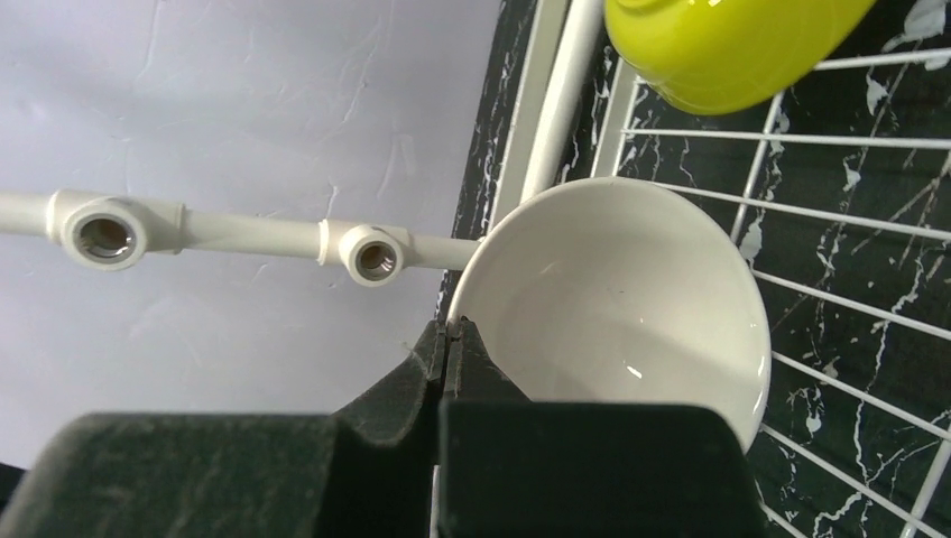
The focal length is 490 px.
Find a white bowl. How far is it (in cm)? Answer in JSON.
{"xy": [609, 299], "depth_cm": 18.0}
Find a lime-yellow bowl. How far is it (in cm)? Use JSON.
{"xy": [718, 53], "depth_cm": 17.6}
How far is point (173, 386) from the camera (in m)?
0.560
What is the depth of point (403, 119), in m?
0.562
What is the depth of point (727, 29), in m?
0.169
